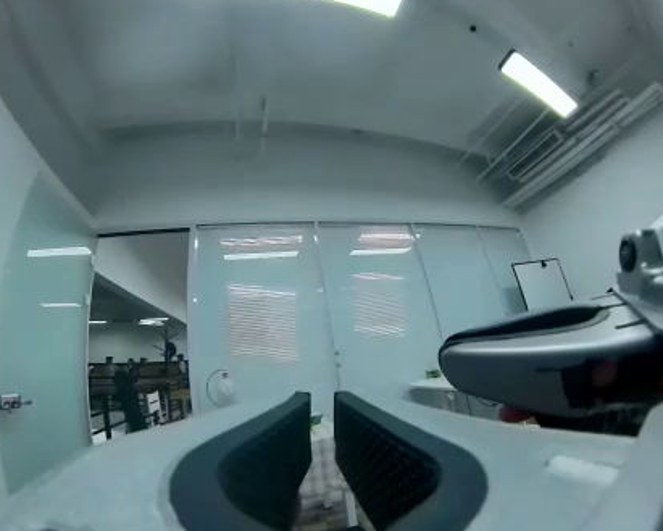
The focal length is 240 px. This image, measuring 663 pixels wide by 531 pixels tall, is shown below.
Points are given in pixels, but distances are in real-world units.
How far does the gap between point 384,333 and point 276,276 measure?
1.005 m

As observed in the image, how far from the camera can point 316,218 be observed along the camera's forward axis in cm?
217.1

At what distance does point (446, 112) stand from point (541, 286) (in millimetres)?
2259

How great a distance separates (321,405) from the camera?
5.349ft

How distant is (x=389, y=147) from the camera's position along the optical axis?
2.814 m

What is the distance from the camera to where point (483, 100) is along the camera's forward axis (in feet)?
7.036

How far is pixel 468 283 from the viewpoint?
2430 mm

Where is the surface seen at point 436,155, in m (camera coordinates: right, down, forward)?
(1.426, -1.497, 3.047)

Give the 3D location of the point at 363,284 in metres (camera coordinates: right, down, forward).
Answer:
(0.278, 0.165, 2.077)

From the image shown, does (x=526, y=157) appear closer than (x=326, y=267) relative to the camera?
No

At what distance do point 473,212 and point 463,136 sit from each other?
0.952 m

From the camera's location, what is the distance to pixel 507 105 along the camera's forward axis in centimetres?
218.0

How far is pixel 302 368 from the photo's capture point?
1.695 m

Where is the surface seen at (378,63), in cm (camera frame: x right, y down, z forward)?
(41.7, -174.8, 176.6)

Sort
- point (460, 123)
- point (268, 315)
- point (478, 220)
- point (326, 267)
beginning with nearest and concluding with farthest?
1. point (268, 315)
2. point (326, 267)
3. point (460, 123)
4. point (478, 220)

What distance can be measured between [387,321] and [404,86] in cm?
219.2

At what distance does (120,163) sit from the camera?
1808 mm

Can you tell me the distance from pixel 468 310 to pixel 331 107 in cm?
242.9

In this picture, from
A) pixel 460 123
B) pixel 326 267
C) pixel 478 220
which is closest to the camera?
pixel 326 267

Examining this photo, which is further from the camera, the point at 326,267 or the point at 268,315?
the point at 326,267

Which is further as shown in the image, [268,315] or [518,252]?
[518,252]

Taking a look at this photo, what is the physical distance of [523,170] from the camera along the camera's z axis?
2620 millimetres

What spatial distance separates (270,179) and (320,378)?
1.786 meters
